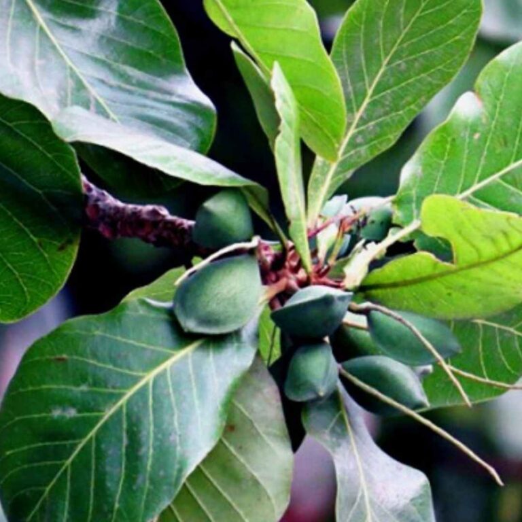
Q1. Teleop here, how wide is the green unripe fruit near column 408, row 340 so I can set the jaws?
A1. 0.028 meters

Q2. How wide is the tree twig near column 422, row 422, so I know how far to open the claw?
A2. 0.003 meters

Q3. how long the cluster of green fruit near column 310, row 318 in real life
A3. 0.154 meters

